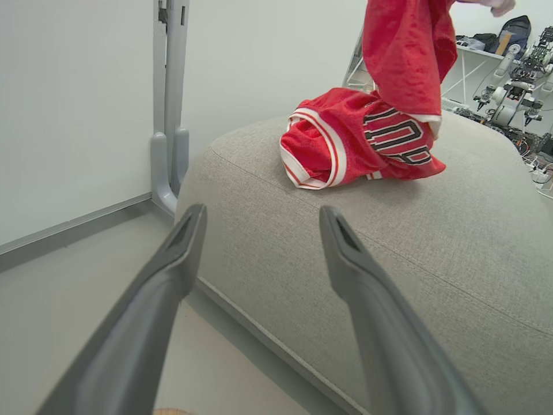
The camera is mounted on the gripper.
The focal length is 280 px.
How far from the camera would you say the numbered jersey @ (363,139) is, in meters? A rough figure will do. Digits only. 0.35
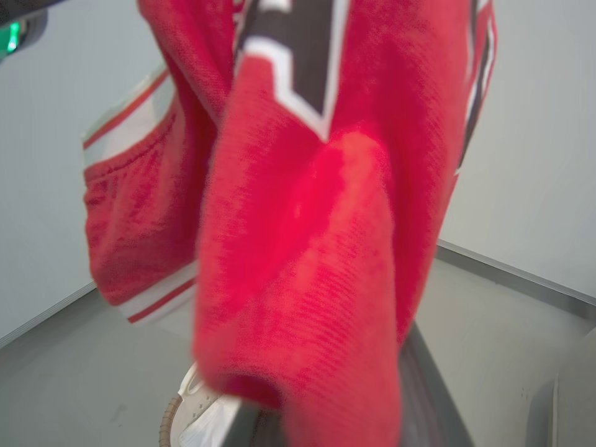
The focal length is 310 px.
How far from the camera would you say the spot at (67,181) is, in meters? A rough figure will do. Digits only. 0.57
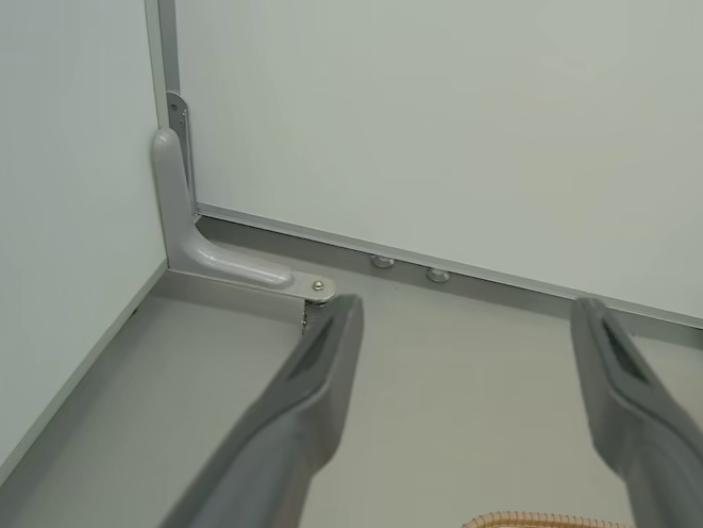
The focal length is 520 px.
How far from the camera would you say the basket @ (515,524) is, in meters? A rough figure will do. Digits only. 0.42
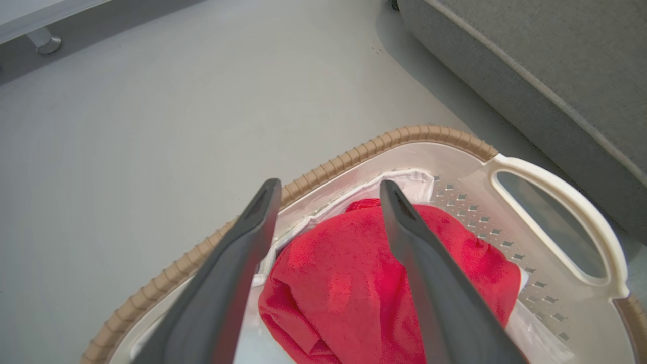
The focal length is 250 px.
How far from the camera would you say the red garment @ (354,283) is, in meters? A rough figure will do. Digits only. 0.18
